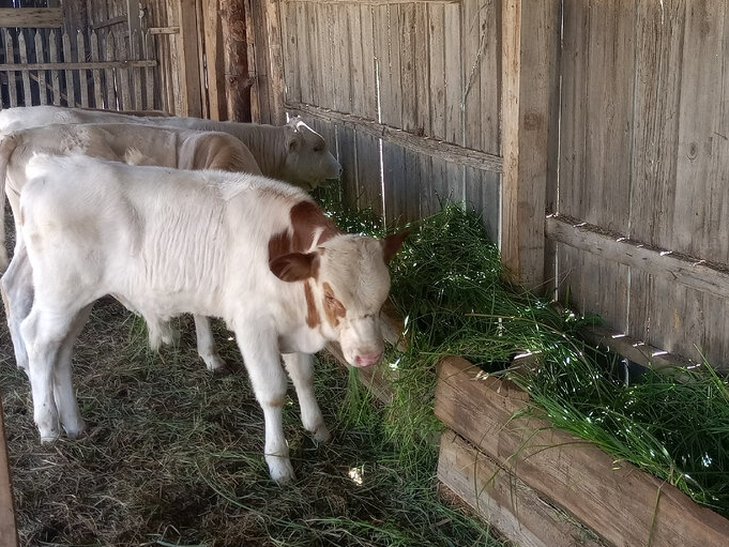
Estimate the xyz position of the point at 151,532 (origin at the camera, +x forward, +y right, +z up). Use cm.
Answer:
(409, -100, -122)

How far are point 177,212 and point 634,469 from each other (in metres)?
2.70

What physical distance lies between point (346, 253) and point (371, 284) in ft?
0.64

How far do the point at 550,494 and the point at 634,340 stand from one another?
117 centimetres

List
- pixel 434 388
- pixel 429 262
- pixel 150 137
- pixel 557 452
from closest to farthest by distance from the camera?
1. pixel 557 452
2. pixel 434 388
3. pixel 429 262
4. pixel 150 137

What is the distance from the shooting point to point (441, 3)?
223 inches

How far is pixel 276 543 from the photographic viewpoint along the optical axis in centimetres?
400

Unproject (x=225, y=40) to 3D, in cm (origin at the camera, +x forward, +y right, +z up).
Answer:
(916, -151, 254)

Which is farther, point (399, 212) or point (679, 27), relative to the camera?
point (399, 212)

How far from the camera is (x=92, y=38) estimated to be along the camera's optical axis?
13.2 m

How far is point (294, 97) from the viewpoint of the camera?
28.4 feet

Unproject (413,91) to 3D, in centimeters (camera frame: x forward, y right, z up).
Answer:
(627, 37, 136)

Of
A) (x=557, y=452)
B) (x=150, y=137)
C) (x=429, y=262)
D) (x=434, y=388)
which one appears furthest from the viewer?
(x=150, y=137)

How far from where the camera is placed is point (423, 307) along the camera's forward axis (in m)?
4.85

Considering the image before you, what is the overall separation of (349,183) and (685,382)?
4409 millimetres

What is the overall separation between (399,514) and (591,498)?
45.7 inches

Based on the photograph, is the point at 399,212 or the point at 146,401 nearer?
the point at 146,401

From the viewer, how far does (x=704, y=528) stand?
2.92 meters

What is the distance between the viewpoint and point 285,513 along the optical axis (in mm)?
4260

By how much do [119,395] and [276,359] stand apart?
151 cm

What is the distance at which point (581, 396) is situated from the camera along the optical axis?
4.08 metres

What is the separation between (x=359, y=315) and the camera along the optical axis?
408 centimetres

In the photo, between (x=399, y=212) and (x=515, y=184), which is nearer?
(x=515, y=184)
